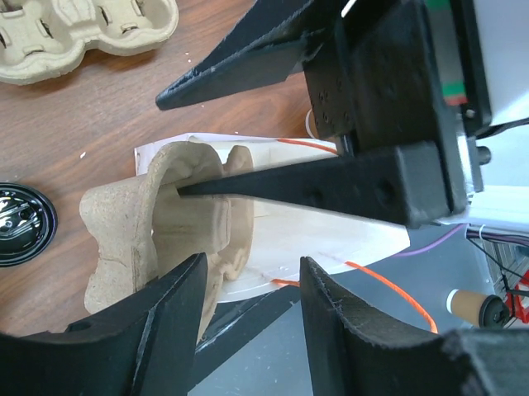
### State the distance between the gripper fingertips and the pulp cup carrier located at (140, 231). Answer in a sentence. It may not be in the frame, in which case answer 'can't see it'.
Distance is 5.0 centimeters.

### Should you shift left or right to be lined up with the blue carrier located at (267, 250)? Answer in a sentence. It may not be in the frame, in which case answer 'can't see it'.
can't see it

